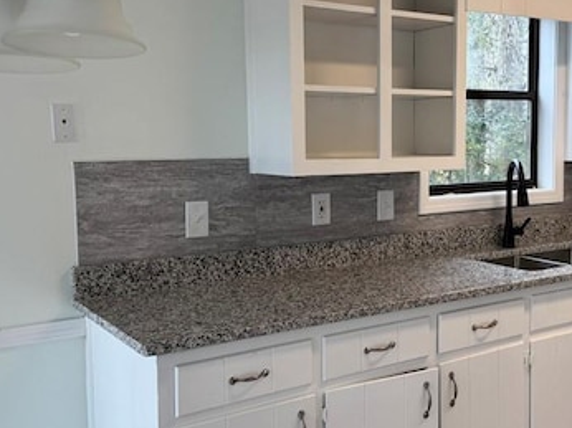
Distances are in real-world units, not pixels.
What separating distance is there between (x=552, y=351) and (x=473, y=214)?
77 centimetres

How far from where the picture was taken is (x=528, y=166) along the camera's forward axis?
340cm

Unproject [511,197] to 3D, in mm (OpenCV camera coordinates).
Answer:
(1007, -73, 3095)

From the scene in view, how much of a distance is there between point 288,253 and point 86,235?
69 cm

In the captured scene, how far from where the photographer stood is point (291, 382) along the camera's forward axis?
2.02 metres

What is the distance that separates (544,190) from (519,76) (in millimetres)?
567

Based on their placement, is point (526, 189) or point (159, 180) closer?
point (159, 180)

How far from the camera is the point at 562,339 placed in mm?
2568

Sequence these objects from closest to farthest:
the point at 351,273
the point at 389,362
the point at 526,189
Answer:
the point at 389,362 < the point at 351,273 < the point at 526,189

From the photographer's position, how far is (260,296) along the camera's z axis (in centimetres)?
226

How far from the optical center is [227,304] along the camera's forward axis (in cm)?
216

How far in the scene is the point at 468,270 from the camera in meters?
2.61

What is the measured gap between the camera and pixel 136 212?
7.88ft

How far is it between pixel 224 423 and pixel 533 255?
1.73 m

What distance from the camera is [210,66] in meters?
2.49

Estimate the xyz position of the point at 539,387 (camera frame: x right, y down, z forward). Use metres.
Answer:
(0.92, 0.63, 2.52)

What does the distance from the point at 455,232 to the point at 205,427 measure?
5.04ft

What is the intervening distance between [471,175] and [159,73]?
153cm

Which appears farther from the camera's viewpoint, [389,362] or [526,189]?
[526,189]

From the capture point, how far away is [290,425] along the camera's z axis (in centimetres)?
202

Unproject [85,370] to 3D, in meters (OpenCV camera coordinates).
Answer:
(-0.63, 0.50, 2.38)

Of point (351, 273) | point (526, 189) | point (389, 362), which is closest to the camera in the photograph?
point (389, 362)

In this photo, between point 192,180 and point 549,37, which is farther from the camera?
point 549,37
